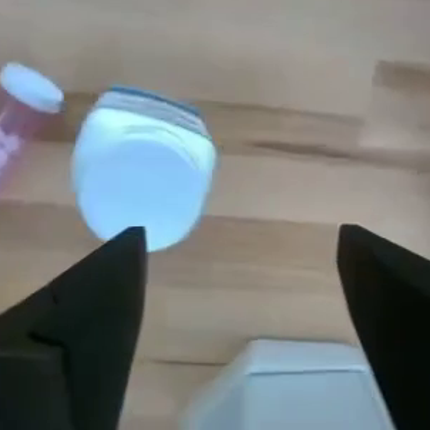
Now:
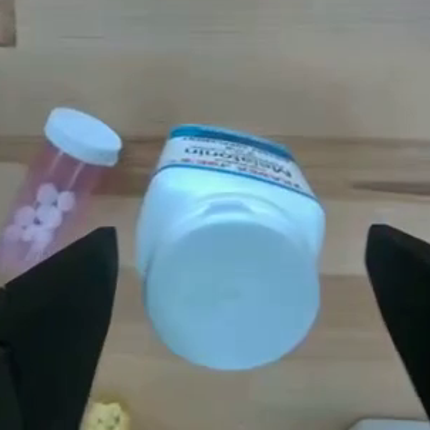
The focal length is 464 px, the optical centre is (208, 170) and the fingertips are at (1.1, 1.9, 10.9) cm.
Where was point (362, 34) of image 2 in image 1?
[261, 23]
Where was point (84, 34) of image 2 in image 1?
[35, 4]
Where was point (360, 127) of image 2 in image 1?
[256, 96]
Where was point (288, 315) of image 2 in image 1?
[177, 207]
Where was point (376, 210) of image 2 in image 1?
[265, 163]
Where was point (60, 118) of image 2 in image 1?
[12, 72]
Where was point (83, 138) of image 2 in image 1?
[32, 90]
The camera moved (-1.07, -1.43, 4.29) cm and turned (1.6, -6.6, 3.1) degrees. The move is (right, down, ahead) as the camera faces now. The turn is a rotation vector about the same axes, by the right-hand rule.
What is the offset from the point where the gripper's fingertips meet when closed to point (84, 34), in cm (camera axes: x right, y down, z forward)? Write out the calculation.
In image 1: (35, 4)
Lens distortion: small
With the camera's turn undone = (35, 4) rotated by (-1.6, 6.6, -3.1) degrees = (87, 32)
Disparity in x = 87 - 84 = 3 px, too small to triangulate
Depth ~ 16.3 cm
Right of the camera = (x - centre x) * depth / focal length = (84 - 208) * 16.3 / 464 = -4.4 cm
Down from the camera = (y - centre y) * depth / focal length = (34 - 170) * 16.3 / 464 = -4.8 cm
From the fingertips = (right, down, depth) - fingertips = (-4.4, -4.8, 16.3) - (1.1, 1.9, 10.9) = (-5.5, -6.7, 5.4) cm
Between the fingers? no
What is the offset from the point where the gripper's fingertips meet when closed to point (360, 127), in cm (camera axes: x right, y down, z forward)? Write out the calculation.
In image 1: (256, 96)
Lens distortion: small
With the camera's turn undone = (256, 96) rotated by (-1.6, 6.6, -3.1) degrees = (307, 104)
Disparity in x = 307 - 360 = -53 px
Pixels from centre = 307 - 208 = 99 px
Depth = (focal length * move right - pixels from centre * move ahead) / disparity = (464 * (-1.07) - 99 * 4.29) / (-53) = (-496.48 - 424.71) / (-53) = -921.19 / (-53) = 17.4 cm
Right of the camera = (x - centre x) * depth / focal length = (360 - 208) * 17.4 / 464 = 5.7 cm
Down from the camera = (y - centre y) * depth / focal length = (127 - 170) * 17.4 / 464 = -1.6 cm
From the fingertips = (right, down, depth) - fingertips = (5.7, -1.6, 17.4) - (1.1, 1.9, 10.9) = (4.6, -3.5, 6.5) cm
Between the fingers? no
